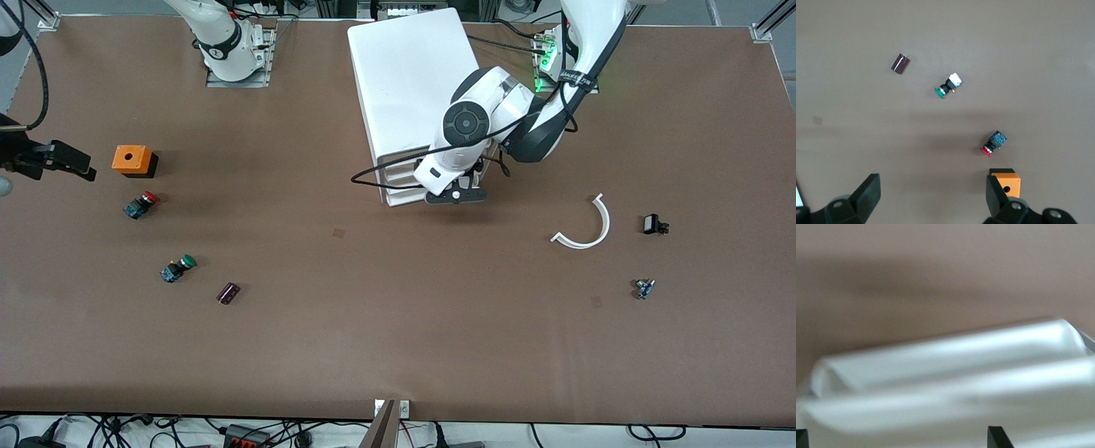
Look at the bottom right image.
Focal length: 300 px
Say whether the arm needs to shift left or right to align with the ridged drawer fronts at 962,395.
Confirmed: right.

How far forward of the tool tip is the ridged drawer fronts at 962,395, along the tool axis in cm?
Roughly 7 centimetres.

